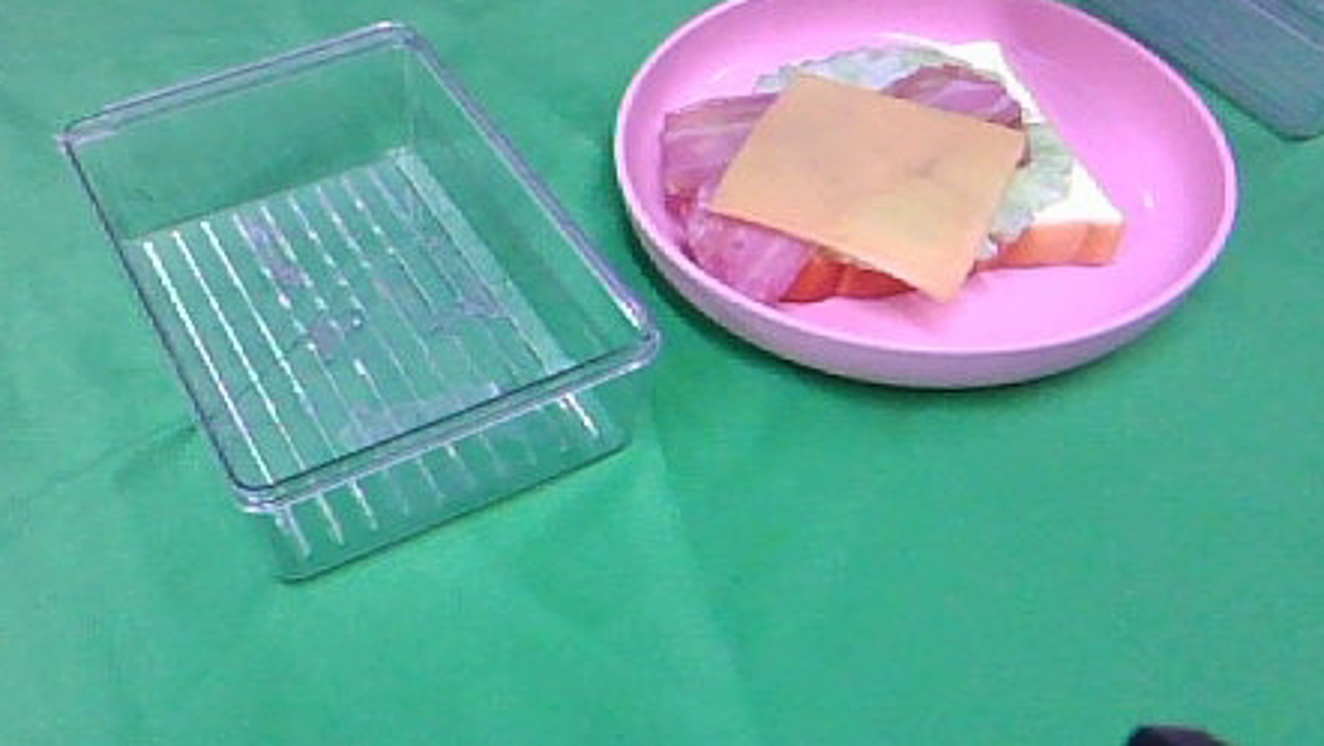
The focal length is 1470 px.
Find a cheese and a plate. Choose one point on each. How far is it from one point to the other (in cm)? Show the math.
Cheese: at (873, 175), depth: about 50.6 cm
Plate: at (1124, 112), depth: about 54.5 cm
Offset across the image: about 10.5 cm
Depth offset = 54.5 - 50.6 = 3.9 cm
Straight-line distance = sqrt(offset across the image^2 + depth offset^2) = sqrt(10.5^2 + 3.9^2) = 11.2 cm
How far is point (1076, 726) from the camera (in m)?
0.40
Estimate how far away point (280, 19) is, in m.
0.63
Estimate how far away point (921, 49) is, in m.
0.56
